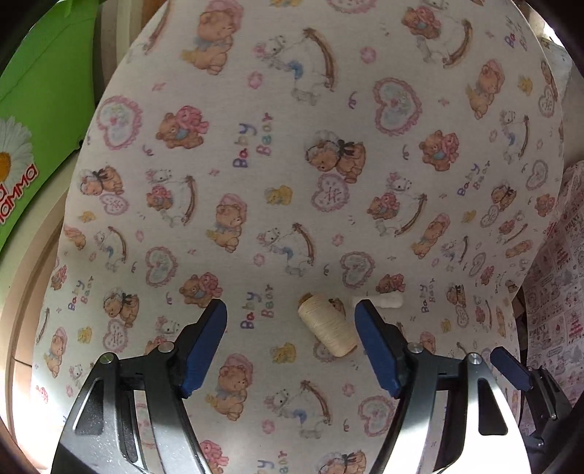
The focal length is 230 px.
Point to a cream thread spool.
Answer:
(327, 325)

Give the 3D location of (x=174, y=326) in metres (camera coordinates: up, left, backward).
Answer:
(-0.062, 0.088, -0.144)

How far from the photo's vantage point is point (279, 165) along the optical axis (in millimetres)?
136

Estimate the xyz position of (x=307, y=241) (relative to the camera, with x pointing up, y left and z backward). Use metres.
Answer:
(0.001, -0.013, -0.174)

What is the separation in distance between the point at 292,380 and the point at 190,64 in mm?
210

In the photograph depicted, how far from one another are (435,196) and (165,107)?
194 mm

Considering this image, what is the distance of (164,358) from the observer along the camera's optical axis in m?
0.063

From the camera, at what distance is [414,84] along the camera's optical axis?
3.54 inches

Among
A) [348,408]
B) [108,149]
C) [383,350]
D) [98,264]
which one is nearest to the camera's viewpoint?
[383,350]

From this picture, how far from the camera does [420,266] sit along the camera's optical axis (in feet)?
0.621

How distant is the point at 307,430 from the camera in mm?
116

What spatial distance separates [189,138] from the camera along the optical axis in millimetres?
121

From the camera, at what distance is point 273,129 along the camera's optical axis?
121mm

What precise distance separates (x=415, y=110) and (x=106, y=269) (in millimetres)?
270

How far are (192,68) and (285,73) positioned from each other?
0.052 metres

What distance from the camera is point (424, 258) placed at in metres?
0.184

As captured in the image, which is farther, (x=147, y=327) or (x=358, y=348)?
(x=358, y=348)

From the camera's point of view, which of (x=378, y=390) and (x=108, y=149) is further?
(x=378, y=390)
